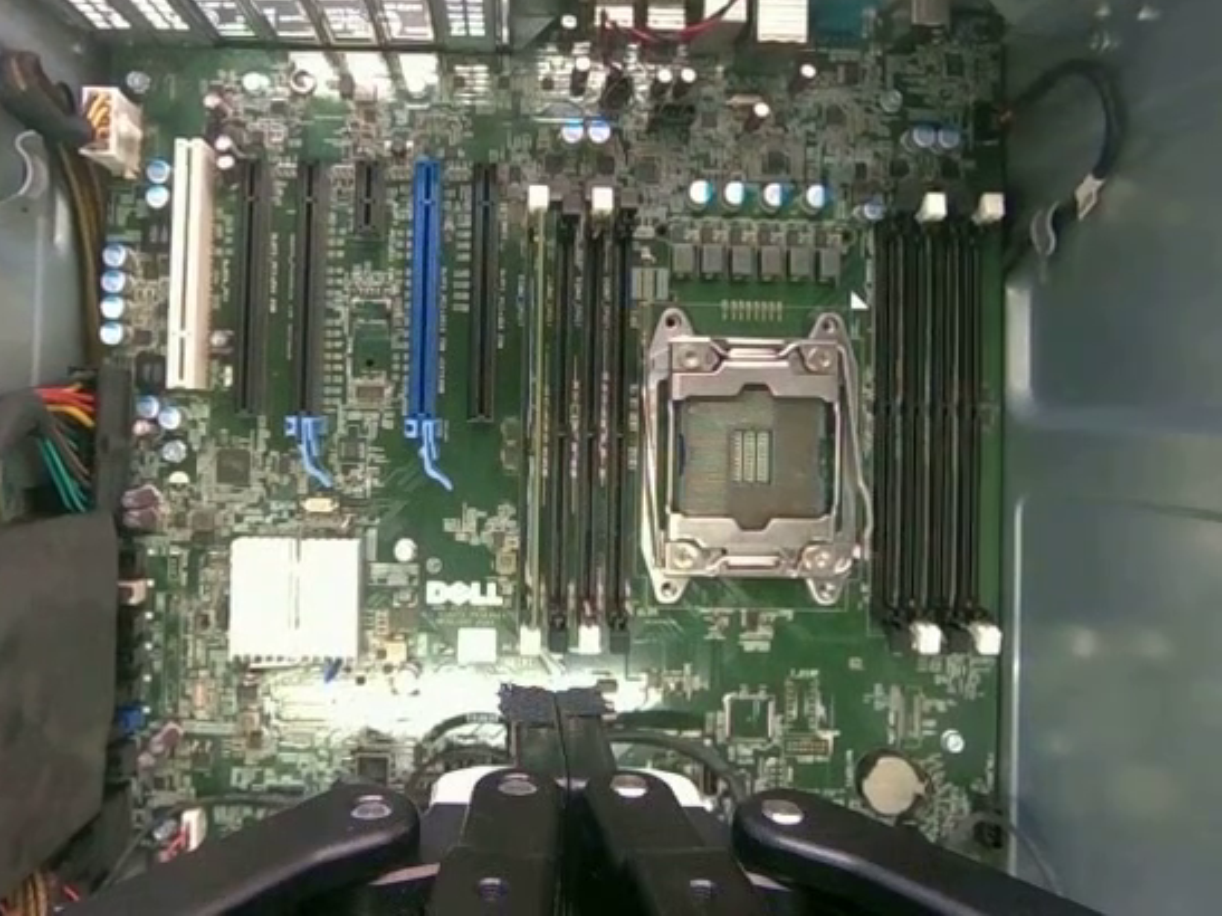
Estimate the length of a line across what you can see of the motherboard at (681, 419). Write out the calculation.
Actual span ≈ 30.8 cm
Edge pixels: (139, 417), (996, 421)
Span in pixels = √((996 − 139)² + (421 − 417)²) = 857 px
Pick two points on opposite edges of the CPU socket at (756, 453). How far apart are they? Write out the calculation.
Actual span ≈ 8.5 cm
Edge pixels: (755, 576), (758, 337)
Span in pixels = √((758 − 755)² + (576 − 337)²) = 239 px
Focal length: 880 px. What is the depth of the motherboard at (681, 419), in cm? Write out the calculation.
Depth = focal length × actual span / span in pixels = 880 × 30.8 / 857 = 31.6 cm
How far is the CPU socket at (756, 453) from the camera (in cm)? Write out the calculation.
Depth = focal length × actual span / span in pixels = 880 × 8.5 / 239 = 31.3 cm
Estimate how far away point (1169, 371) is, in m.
0.24
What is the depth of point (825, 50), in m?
0.32
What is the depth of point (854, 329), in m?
0.32
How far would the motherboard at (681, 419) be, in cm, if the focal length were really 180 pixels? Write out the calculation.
Depth = focal length × actual span / span in pixels = 180 × 30.8 / 857 = 6.5 cm
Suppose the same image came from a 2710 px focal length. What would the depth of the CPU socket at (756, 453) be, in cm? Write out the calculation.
Depth = focal length × actual span / span in pixels = 2710 × 8.5 / 239 = 96.4 cm
